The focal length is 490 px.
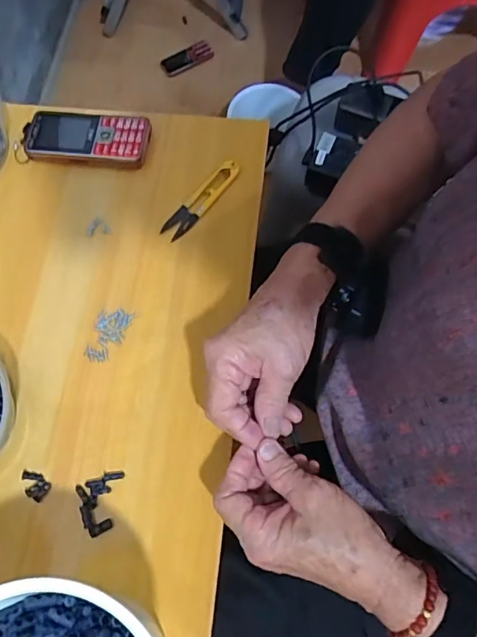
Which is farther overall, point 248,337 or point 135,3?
point 135,3

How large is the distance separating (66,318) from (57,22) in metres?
1.132

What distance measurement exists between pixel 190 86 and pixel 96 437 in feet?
3.574

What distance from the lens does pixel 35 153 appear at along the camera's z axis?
1.689ft

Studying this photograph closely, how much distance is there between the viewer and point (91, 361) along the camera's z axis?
0.449 meters

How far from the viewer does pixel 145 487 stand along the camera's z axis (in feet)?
1.345

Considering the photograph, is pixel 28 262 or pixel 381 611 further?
pixel 28 262

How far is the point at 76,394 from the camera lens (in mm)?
440

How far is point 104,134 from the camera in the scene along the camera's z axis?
517 millimetres

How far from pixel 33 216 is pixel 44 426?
8.54 inches

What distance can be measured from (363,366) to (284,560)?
17.1cm

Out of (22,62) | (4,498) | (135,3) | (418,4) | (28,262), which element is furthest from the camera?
(135,3)

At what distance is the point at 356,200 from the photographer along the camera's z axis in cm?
39.3

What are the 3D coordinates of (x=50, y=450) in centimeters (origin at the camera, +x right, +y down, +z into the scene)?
(-16.3, 11.5, 42.4)

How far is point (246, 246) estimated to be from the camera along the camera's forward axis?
48.4 centimetres

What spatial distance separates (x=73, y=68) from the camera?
1268 millimetres

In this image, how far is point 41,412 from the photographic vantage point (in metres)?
0.436

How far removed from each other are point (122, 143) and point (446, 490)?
43.8 centimetres

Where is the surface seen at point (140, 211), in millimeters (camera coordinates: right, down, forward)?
(-101, -110, 500)

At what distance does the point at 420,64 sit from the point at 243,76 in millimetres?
453

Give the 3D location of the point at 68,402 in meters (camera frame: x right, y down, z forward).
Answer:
(-0.153, 0.075, 0.438)

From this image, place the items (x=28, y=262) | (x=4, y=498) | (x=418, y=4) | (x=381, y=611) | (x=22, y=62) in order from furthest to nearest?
1. (x=22, y=62)
2. (x=418, y=4)
3. (x=28, y=262)
4. (x=4, y=498)
5. (x=381, y=611)

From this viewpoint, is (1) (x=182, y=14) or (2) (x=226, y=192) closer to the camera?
(2) (x=226, y=192)
